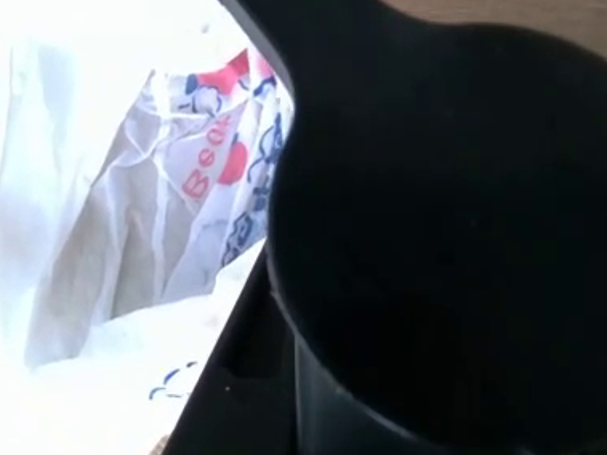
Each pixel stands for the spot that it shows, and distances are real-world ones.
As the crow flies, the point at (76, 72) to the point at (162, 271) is 13 centimetres.
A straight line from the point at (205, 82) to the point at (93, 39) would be 7 centimetres long.
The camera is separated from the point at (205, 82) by 31 centimetres.
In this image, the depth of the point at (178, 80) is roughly 33 centimetres.
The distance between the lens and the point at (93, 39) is 32 centimetres.
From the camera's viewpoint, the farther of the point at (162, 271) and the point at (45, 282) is the point at (45, 282).
